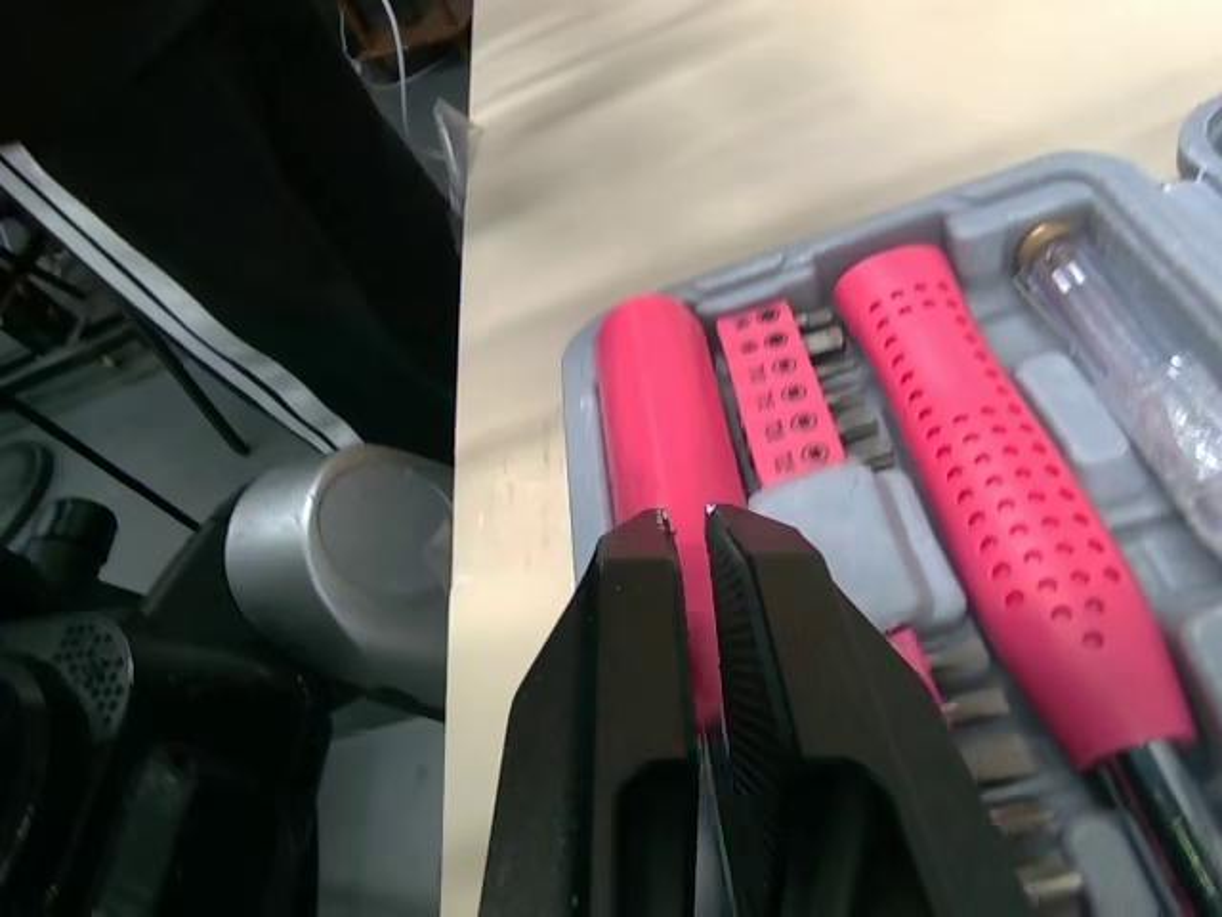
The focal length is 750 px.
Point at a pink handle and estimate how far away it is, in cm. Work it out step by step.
Pixel: (1058, 600)
Edges: (948, 539), (1071, 477)
Size in the image = √((1071 − 948)² + (539 − 477)²) = 138 px
True size ≈ 2.1 cm
Depth = focal length × true size ÷ size in the image = 750 × 2.1 ÷ 138 = 11.4 cm
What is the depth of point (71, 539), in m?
0.439
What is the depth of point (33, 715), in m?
0.176
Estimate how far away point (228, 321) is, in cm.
62.5
